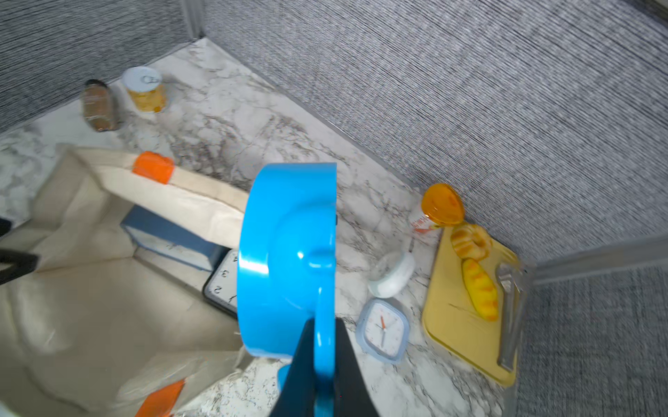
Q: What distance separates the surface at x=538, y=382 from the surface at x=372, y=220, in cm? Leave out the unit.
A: 48.9
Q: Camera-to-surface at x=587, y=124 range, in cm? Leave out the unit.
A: 37.8
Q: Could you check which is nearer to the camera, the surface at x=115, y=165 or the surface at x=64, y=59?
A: surface at x=115, y=165
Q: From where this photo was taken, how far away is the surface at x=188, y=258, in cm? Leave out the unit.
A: 39.8
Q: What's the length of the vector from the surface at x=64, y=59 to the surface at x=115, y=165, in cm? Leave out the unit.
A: 45.7
